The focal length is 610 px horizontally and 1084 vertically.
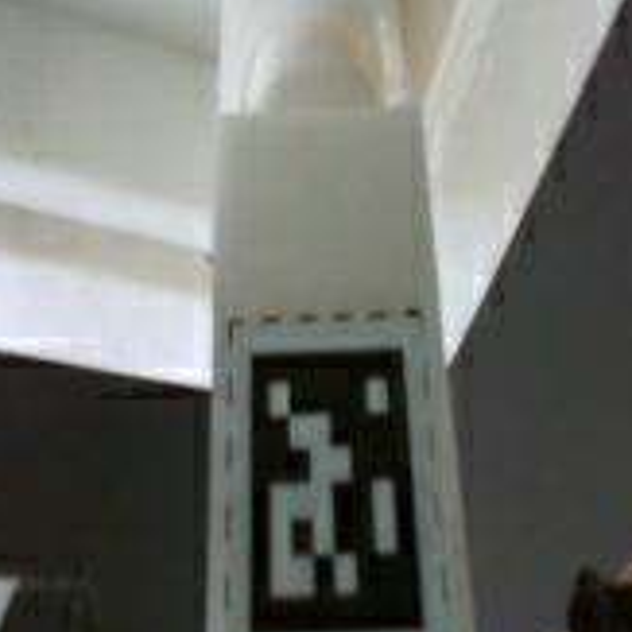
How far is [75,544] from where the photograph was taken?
0.249 meters

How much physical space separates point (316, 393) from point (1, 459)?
17.5cm

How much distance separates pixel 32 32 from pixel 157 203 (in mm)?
35

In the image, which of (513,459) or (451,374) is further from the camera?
(513,459)

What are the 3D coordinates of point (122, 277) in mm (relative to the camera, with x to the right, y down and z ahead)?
(-44, -5, 137)

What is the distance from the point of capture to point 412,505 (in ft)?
0.262

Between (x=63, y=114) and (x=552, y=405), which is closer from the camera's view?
(x=63, y=114)

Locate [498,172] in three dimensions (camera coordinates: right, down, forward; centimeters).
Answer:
(3.5, -1.6, 12.0)

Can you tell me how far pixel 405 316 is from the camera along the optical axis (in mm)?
88

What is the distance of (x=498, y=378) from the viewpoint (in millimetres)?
208

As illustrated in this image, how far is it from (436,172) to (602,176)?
71 millimetres

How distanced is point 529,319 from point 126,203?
0.415ft

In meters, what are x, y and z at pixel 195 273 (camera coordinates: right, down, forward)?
(-0.028, -0.006, 0.140)

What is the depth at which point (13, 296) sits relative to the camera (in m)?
0.137

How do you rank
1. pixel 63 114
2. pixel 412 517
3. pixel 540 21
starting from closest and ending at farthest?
1. pixel 412 517
2. pixel 540 21
3. pixel 63 114

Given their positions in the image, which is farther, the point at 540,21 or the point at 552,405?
the point at 552,405

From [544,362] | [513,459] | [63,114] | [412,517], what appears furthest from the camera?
[513,459]

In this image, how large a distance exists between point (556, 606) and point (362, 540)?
25.8 cm

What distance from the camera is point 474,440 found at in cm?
22.6

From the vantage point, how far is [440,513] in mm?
80

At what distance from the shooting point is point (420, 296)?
0.292 ft

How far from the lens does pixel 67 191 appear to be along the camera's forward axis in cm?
12.5
